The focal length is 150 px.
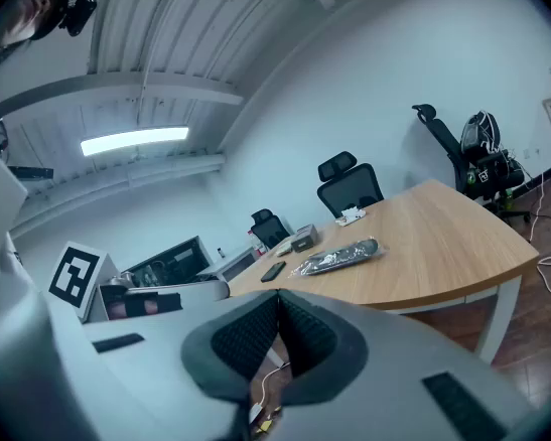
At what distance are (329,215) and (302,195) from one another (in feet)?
1.493

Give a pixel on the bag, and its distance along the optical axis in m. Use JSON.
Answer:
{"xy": [337, 257], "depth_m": 0.448}

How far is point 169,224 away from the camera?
2.489 m

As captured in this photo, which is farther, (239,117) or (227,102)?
(239,117)

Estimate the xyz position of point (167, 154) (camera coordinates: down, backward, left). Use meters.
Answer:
(-1.281, -2.481, 2.110)

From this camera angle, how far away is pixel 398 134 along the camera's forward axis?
1.126 meters

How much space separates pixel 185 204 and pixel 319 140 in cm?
263.1

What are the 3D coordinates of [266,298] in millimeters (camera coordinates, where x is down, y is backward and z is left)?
(50, -92, 6)

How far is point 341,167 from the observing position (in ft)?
4.086

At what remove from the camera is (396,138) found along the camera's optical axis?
115.3 cm

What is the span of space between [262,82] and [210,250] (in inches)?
114.50

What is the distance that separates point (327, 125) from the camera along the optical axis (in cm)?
150.8

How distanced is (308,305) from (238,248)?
305.3 centimetres

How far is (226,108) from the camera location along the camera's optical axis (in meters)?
2.096

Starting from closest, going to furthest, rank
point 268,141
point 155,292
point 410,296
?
point 155,292 → point 410,296 → point 268,141

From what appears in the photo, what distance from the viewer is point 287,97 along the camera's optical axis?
5.328 feet

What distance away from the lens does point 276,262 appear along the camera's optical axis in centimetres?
85.5

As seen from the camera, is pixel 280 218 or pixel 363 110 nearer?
pixel 363 110
